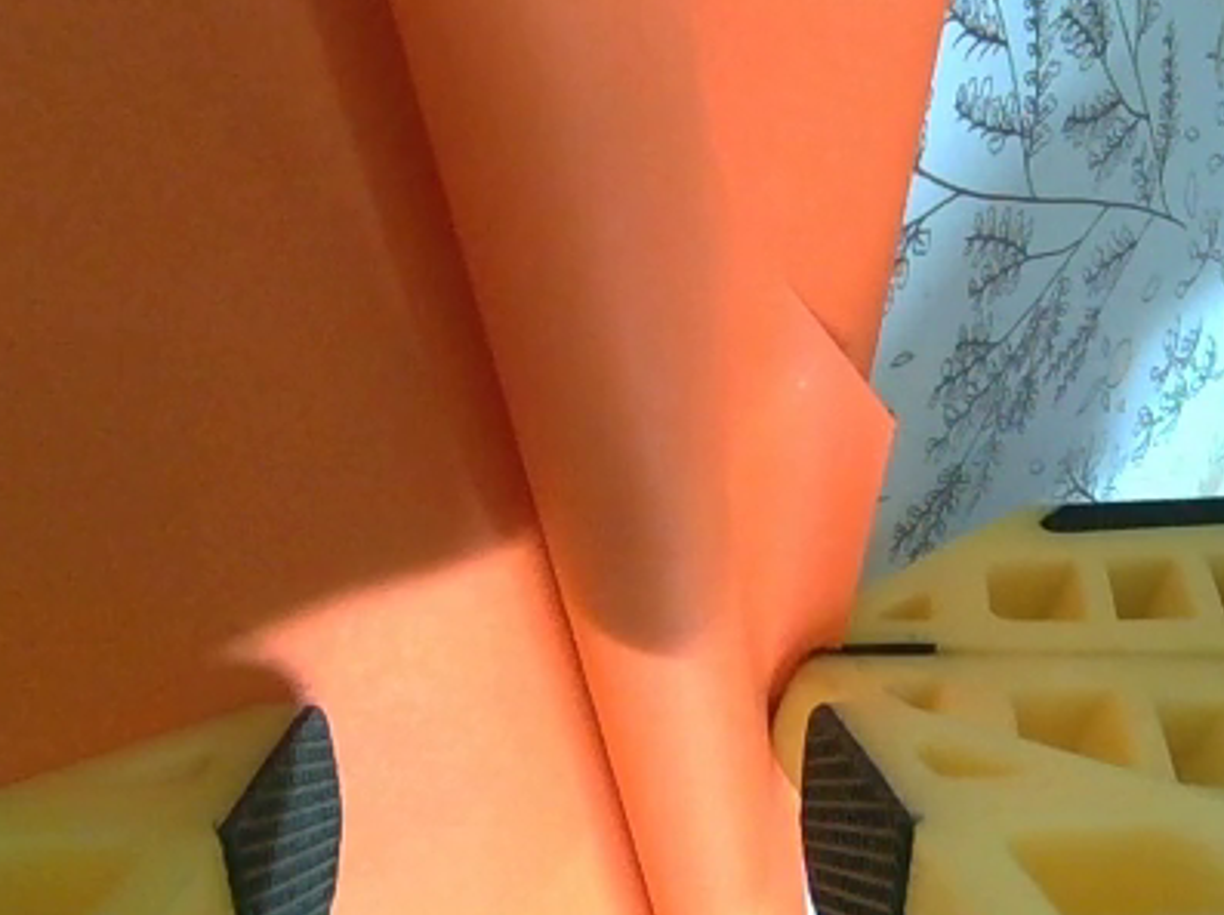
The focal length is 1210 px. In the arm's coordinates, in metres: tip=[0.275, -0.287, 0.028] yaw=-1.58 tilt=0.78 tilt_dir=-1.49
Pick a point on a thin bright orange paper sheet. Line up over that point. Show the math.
Thin bright orange paper sheet: pixel (423, 229)
Spot straight below the gripper: (449, 670)
Offset right in the image ≈ 0.000 m
Offset up in the image ≈ 0.041 m
Image right, in the arm's axes = (cos(yaw), sin(yaw)) = (cos(-1.58), sin(-1.58)) = (-0.009, -1.000)
Image up, in the arm's axes = (-sin(yaw), cos(yaw)) = (1.000, -0.009)
Move = offset right × image right + offset up × image up = 0.000 × (-0.009, -1.000) + 0.041 × (1.000, -0.009) = (0.041, 0.000) m
Target = tip + move = (0.275, -0.287) + (0.041, 0.000) = (0.316, -0.287) m
Length of the move = √(0.041² + 0.000²) = 0.041 m
Already lined up (within 0.02 m)? 0.041 ≥ 0.02, so no
